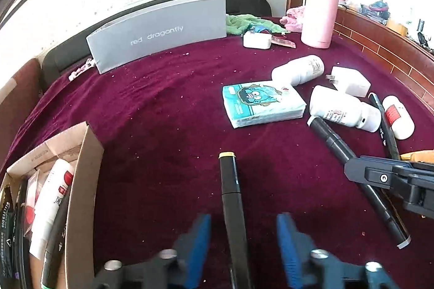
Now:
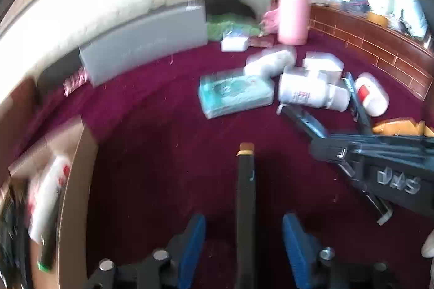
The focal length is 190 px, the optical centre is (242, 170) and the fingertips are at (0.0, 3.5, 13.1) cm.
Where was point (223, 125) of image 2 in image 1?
[250, 137]
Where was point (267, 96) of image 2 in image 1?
[299, 108]
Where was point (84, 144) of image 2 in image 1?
[88, 147]
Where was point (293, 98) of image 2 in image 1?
[327, 115]
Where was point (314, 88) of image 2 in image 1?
[349, 107]
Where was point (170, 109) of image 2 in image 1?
[188, 111]
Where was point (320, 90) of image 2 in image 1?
[356, 110]
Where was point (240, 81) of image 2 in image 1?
[269, 87]
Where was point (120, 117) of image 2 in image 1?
[129, 113]
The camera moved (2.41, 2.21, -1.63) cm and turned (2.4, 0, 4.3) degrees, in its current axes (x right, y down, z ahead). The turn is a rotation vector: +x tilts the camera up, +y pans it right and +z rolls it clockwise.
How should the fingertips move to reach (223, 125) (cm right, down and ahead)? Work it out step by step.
In image 1: (250, 137)
Lens distortion: small
With the camera's turn undone = (250, 137) rotated by (-2.4, 0, -4.3) degrees = (248, 145)
Disparity in x = 248 - 223 = 25 px
Pixels from centre = 248 - 242 = 6 px
Depth = (focal length × move right - pixels from centre × move ahead) / disparity = (190 × 2.41 - 6 × (-1.63)) / 25 = (457.9 - (-9.78)) / 25 = 467.68 / 25 = 18.7 cm
Right of the camera = (x - centre x) × depth / focal length = (223 - 242) × 18.7 / 190 = -1.9 cm
Down from the camera = (y - centre y) × depth / focal length = (125 - 170) × 18.7 / 190 = -4.4 cm
Offset = (right, down, depth) - fingertips = (-1.9, -4.4, 18.7) - (0.0, 3.5, 13.1) = (-1.9, -7.9, 5.6) cm
Would closing now pinch that exact spot? no
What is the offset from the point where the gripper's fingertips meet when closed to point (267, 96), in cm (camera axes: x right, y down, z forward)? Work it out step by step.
In image 1: (299, 108)
Lens distortion: too large to triangulate
Estimated depth ≈ 18.6 cm
Right of the camera ≈ 2.6 cm
Down from the camera ≈ -7.7 cm
Offset = (right, down, depth) - fingertips = (2.6, -7.7, 18.6) - (0.0, 3.5, 13.1) = (2.6, -11.2, 5.5) cm
Would closing now pinch that exact spot? no
